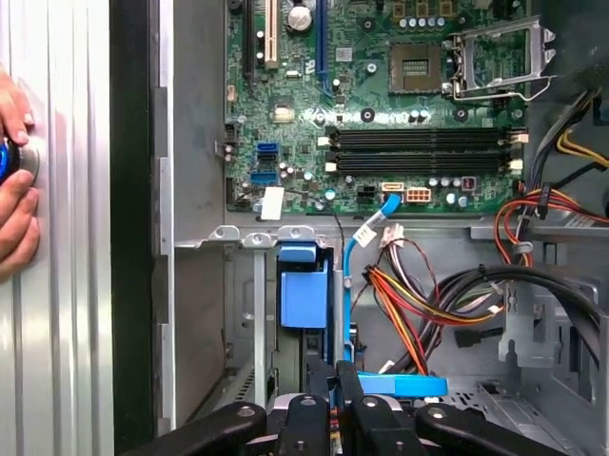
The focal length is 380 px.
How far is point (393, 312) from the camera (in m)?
0.26
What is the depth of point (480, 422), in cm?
10.1
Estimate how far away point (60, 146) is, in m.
0.35
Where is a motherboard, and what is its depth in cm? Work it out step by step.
Position in the image: (356, 104)
Edges: (226, 107), (524, 107)
Size in the image = 524 - 226 = 298 px
Actual size ~ 24.2 cm
Depth = focal length * actual size / size in the image = 380 * 24.2 / 298 = 30.9 cm
